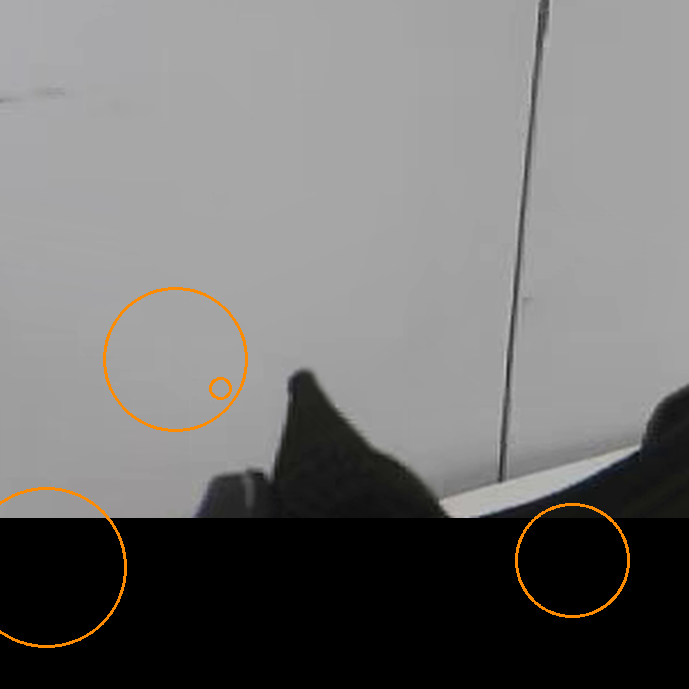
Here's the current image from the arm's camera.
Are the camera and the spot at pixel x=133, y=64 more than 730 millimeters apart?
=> No.
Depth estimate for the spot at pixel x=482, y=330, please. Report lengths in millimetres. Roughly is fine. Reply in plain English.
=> Looks like 586 millimeters.
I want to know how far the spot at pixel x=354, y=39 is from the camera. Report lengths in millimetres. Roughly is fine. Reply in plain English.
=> Roughly 489 millimeters.
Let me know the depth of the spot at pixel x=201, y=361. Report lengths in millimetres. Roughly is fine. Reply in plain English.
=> 510 millimeters or so.
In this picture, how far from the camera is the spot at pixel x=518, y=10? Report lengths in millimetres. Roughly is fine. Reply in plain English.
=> I'd say 524 millimeters.
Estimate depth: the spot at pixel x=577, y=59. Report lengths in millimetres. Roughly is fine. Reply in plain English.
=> 550 millimeters or so.
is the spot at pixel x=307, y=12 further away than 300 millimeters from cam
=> Yes.
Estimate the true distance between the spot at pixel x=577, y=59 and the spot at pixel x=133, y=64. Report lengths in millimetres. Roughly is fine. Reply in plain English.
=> About 225 millimeters.
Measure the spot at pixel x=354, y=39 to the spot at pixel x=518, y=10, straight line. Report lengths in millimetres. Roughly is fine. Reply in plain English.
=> It's about 86 millimeters.
